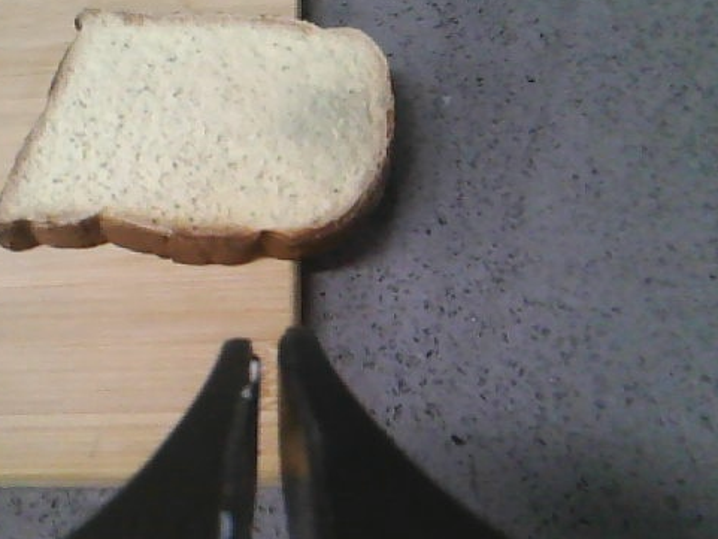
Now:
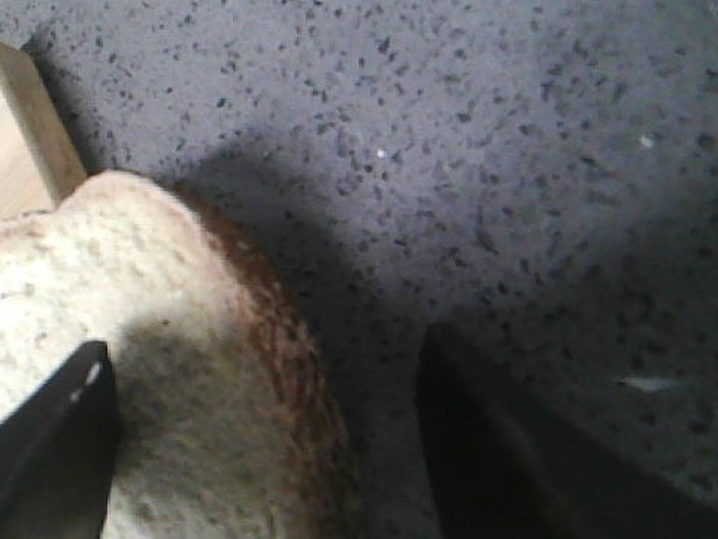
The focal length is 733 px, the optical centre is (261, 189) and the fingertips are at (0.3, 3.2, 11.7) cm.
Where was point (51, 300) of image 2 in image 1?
[299, 57]
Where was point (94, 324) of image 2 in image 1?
[314, 76]
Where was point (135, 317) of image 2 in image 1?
[337, 82]
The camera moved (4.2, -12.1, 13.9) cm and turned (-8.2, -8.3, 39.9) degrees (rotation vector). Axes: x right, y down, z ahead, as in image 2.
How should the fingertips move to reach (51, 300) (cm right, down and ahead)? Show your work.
Match in image 1: (299, 57)
Lens distortion: small
Without the rotation = (299, 57) rotated by (8.2, 8.3, -39.9) degrees = (267, -78)
Disparity in y = -78 - 300 = -378 px
Pixels from centre = -78 - 189 = -267 px
Depth = (focal length × move down - pixels from centre × move ahead) / disparity = (733 × (-12.1) - (-267) × 13.9) / (-378) = (-8869.3 - (-3711.3)) / (-378) = -5158 / (-378) = 13.6 cm
Right of the camera = (x - centre x) × depth / focal length = (51 - 261) × 13.6 / 733 = -3.9 cm
Down from the camera = (y - centre y) × depth / focal length = (300 - 189) × 13.6 / 733 = 2.1 cm
From the fingertips = (right, down, depth) - fingertips = (-3.9, 2.1, 13.6) - (0.3, 3.2, 11.7) = (-4.2, -1.1, 1.9) cm
Is that point where the fingertips would close? no
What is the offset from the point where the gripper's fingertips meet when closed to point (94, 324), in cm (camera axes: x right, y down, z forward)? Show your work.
Match in image 1: (314, 76)
Lens distortion: small
Without the rotation = (314, 76) rotated by (8.2, 8.3, -39.9) degrees = (292, -73)
Disparity in y = -73 - 324 = -397 px
Pixels from centre = -73 - 189 = -262 px
Depth = (focal length × move down - pixels from centre × move ahead) / disparity = (733 × (-12.1) - (-262) × 13.9) / (-397) = (-8869.3 - (-3641.8)) / (-397) = -5227.5 / (-397) = 13.2 cm
Right of the camera = (x - centre x) × depth / focal length = (94 - 261) × 13.2 / 733 = -3.0 cm
Down from the camera = (y - centre y) × depth / focal length = (324 - 189) × 13.2 / 733 = 2.4 cm
From the fingertips = (right, down, depth) - fingertips = (-3.0, 2.4, 13.2) - (0.3, 3.2, 11.7) = (-3.3, -0.8, 1.5) cm
Is that point where the fingertips would close? no
